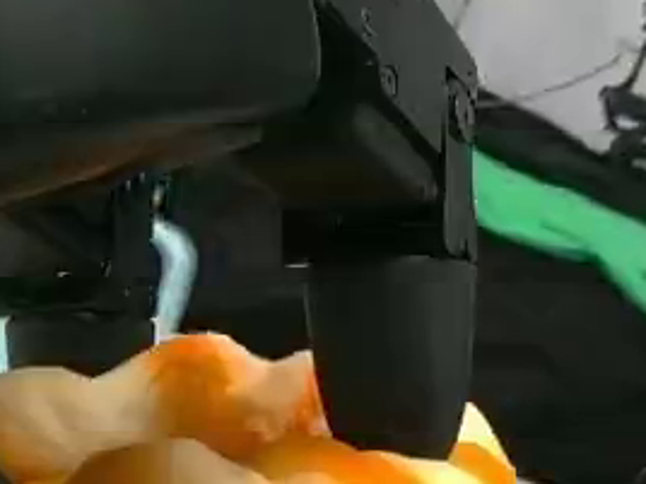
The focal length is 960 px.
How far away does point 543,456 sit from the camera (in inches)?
28.58

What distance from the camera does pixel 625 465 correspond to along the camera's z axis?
0.730m

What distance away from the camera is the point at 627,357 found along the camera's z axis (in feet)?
2.328

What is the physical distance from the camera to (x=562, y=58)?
188.9 centimetres

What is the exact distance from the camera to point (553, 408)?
0.719 metres

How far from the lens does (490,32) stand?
74.90 inches

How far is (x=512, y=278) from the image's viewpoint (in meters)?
0.712

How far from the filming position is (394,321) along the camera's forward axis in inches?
5.09

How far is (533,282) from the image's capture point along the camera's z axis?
0.711 meters
